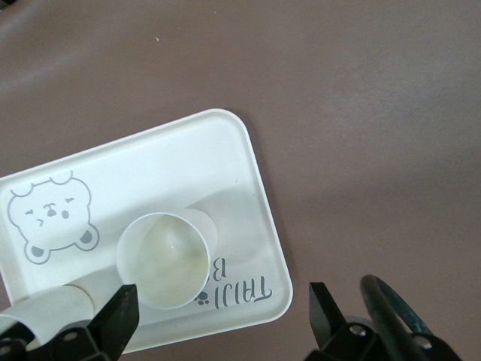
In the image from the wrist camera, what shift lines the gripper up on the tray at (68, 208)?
Slide 7.1 in to the left and 0.5 in up.

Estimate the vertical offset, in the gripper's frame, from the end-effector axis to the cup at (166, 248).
In the gripper frame, the vertical correction needed to align with the cup at (166, 248) is 1.1 in down.

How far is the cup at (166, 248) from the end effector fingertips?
It's 6.3 in.

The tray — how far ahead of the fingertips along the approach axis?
It's 6.3 in.

